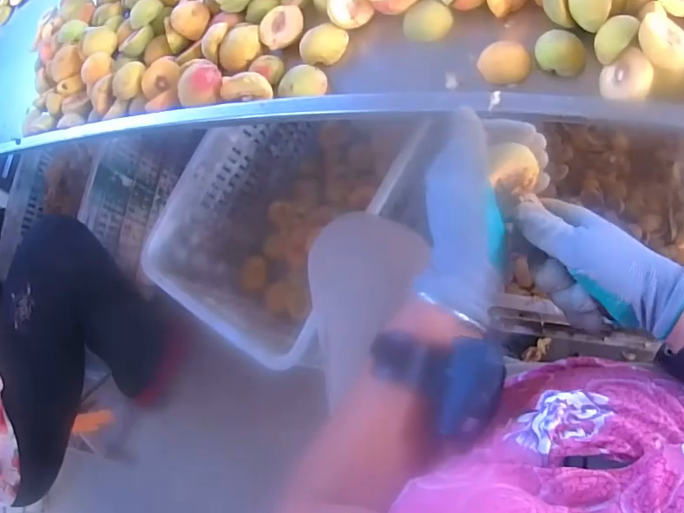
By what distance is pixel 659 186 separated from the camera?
0.661m

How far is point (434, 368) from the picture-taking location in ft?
1.157

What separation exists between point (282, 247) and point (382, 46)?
18.39 inches

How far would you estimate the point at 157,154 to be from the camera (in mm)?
1165

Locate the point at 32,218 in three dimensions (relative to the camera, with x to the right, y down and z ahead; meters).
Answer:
(-0.815, -0.109, 1.218)

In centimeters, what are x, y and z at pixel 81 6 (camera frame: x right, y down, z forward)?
(-53.9, -48.7, 88.2)

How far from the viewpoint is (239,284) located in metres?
1.019

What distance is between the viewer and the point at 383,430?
1.168 feet

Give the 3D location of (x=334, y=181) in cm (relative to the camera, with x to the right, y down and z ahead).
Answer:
(-1.6, -13.1, 93.7)

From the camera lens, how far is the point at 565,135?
0.740 meters

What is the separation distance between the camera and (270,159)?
971 mm

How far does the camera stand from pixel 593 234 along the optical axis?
1.112 ft

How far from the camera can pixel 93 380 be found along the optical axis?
120.5cm
